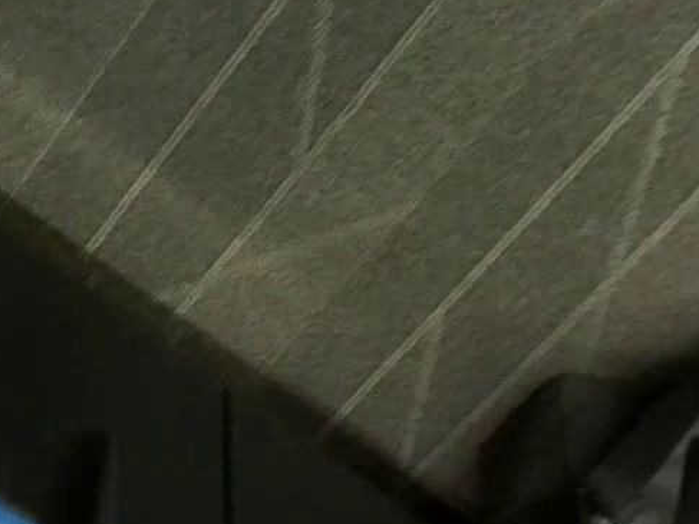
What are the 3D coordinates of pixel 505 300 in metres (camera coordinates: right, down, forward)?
(0.146, 0.038, 1.039)

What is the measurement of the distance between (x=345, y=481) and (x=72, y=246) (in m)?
0.330

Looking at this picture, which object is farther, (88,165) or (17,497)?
(88,165)

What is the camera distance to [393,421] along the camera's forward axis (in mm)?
1076

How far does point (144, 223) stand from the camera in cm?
95.9

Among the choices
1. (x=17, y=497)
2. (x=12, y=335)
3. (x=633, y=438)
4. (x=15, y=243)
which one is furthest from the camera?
(x=633, y=438)

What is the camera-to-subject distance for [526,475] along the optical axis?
986mm

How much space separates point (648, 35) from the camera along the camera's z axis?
3.144 ft

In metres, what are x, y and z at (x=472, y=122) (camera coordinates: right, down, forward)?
(0.106, -0.122, 0.967)

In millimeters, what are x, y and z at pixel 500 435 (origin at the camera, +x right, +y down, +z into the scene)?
(147, 174, 1073)

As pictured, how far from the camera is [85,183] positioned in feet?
3.077

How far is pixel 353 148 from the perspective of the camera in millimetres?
961

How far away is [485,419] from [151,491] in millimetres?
479

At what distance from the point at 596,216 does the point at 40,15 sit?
20.93 inches

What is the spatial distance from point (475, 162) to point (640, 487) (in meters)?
0.314

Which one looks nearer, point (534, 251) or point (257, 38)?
point (257, 38)

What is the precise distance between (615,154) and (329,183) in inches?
10.09

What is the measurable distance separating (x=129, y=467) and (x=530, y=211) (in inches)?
18.82

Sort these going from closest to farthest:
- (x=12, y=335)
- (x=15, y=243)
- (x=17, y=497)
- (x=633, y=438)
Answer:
1. (x=17, y=497)
2. (x=12, y=335)
3. (x=15, y=243)
4. (x=633, y=438)

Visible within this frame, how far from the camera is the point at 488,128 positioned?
0.971 m

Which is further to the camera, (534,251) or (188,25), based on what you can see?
(534,251)

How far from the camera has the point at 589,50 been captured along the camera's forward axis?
0.957m

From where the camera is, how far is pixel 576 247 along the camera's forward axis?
1.027 metres
